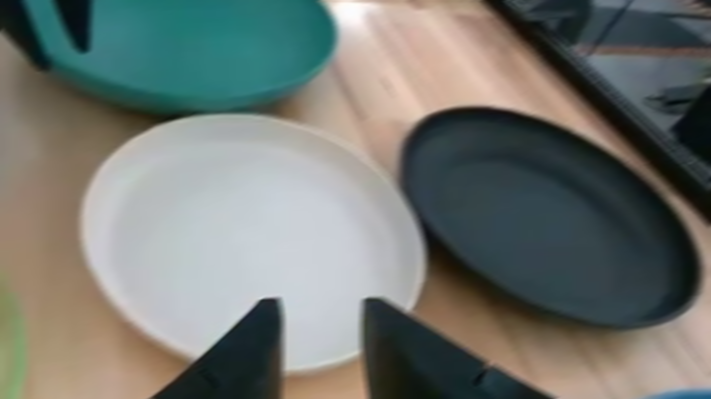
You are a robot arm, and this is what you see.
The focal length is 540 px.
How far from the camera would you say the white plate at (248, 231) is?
about 31.4 cm
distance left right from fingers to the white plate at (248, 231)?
left by 2.8 cm
